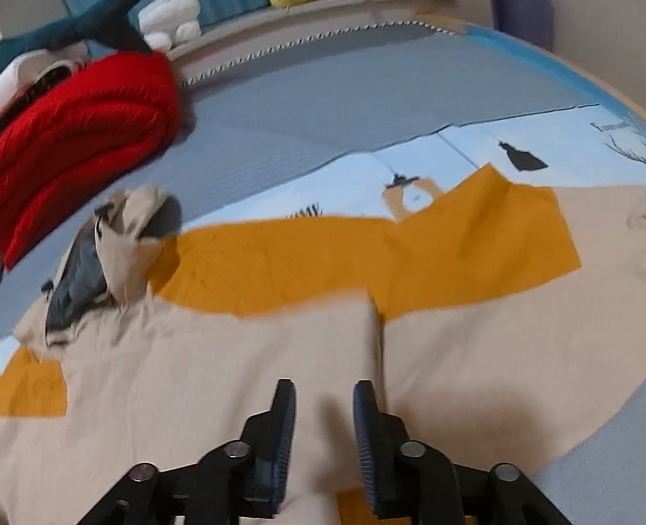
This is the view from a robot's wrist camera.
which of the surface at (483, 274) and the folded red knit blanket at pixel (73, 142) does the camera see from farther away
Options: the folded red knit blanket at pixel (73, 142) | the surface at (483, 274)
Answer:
the folded red knit blanket at pixel (73, 142)
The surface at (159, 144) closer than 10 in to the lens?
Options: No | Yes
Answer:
No
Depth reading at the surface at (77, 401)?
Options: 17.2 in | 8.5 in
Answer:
8.5 in
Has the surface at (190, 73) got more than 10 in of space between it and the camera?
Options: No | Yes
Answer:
Yes
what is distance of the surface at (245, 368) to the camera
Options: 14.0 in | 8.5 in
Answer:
8.5 in
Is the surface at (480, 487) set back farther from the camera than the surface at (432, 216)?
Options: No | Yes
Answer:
No
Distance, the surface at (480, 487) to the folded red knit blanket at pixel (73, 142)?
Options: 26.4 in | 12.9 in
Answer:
26.4 in
